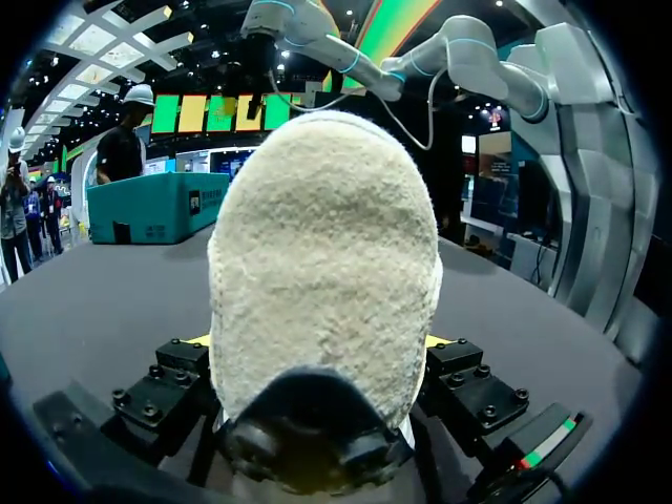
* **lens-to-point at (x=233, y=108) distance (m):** 4.25
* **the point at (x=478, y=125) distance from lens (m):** 3.23
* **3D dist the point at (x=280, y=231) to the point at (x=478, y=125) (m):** 5.11
